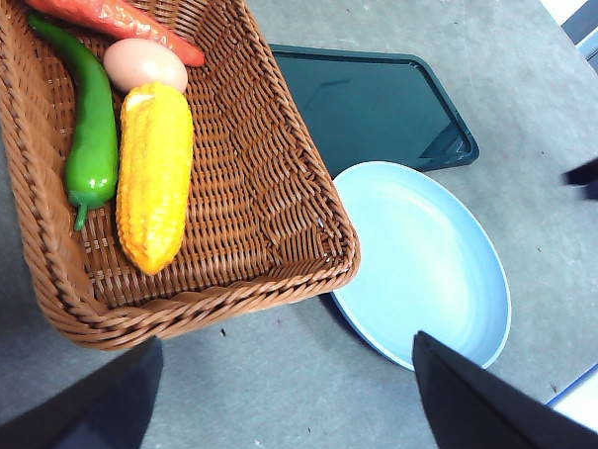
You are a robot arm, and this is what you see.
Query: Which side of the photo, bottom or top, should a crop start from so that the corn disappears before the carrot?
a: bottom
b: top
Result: a
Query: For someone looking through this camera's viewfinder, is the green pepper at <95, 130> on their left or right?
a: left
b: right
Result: a
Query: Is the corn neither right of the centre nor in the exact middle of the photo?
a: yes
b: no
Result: a
